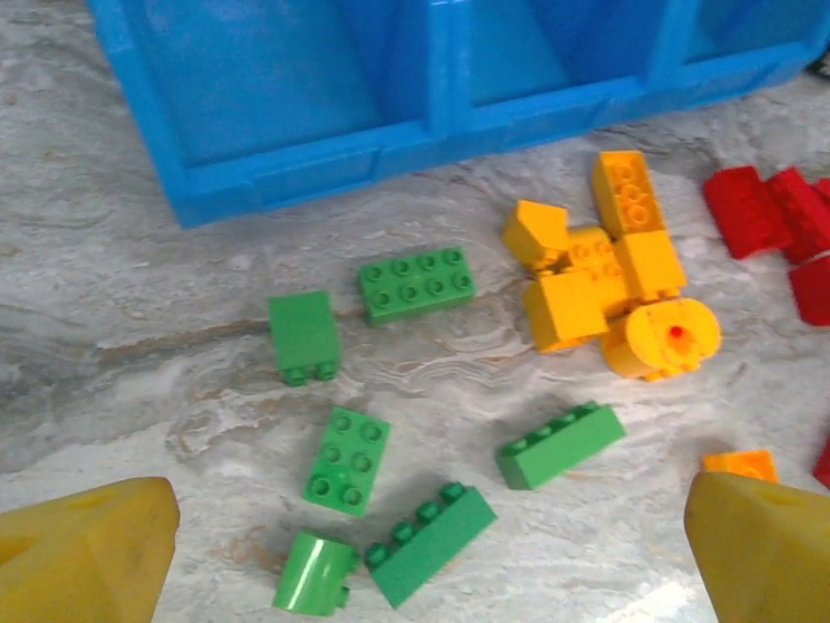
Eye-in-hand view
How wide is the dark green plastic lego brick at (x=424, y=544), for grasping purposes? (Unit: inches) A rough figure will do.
1 inch.
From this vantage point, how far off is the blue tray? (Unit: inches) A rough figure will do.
13 inches.
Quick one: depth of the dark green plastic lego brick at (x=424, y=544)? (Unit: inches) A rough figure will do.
9 inches.
